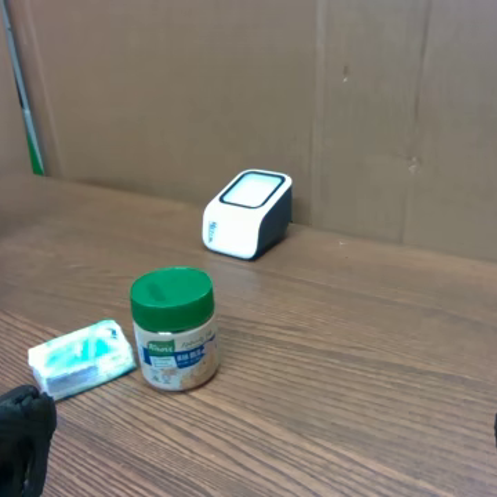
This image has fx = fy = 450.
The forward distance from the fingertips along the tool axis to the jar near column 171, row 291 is 235 millimeters.
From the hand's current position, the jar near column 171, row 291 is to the left.
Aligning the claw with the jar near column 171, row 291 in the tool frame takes 90 millimeters to the left and 109 millimeters down.
